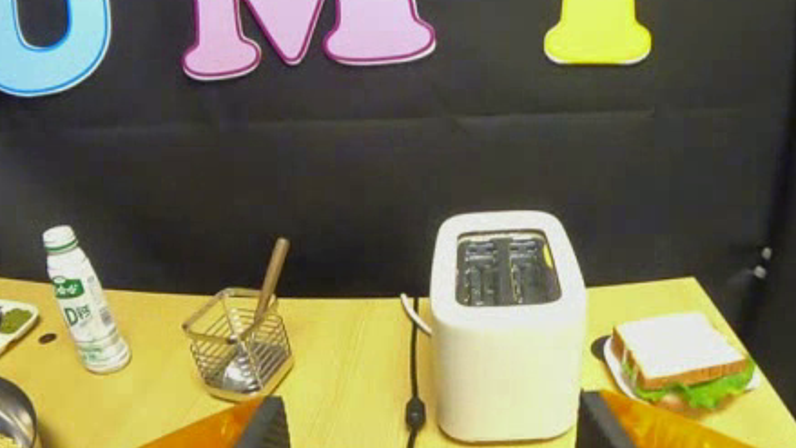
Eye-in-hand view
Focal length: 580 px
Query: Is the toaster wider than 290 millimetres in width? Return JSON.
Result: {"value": false}
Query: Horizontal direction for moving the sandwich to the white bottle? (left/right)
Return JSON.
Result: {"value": "left"}
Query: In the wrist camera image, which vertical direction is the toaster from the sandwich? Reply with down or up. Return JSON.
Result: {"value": "up"}
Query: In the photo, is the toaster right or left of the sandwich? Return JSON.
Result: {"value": "left"}
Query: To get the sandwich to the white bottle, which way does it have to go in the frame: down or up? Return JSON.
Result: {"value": "up"}
